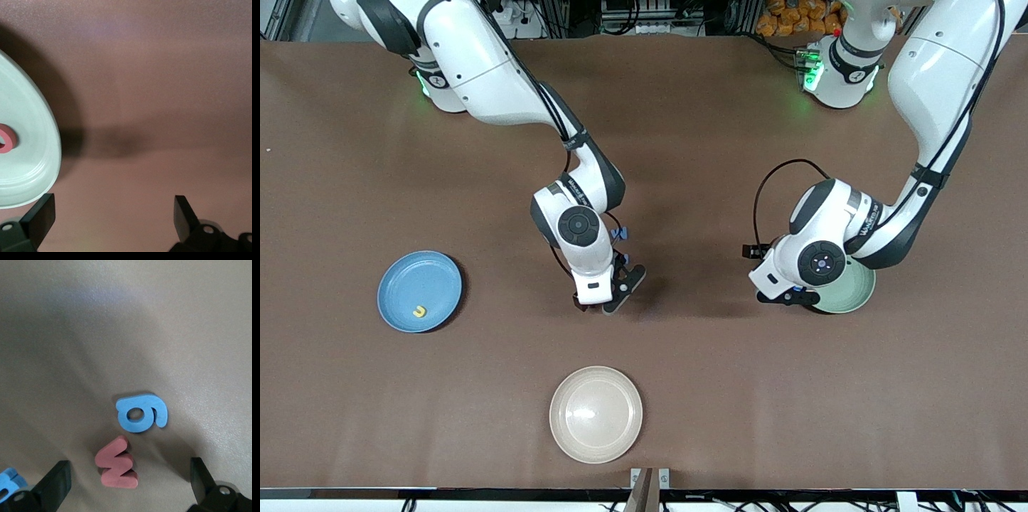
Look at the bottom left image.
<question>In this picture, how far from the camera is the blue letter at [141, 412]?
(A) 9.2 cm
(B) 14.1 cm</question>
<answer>B</answer>
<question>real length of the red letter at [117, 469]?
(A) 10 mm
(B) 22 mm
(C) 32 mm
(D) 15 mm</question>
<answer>C</answer>
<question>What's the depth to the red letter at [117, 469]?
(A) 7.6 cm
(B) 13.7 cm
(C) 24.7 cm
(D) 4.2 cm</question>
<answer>B</answer>
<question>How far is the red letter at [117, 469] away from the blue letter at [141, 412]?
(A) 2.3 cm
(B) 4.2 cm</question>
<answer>B</answer>
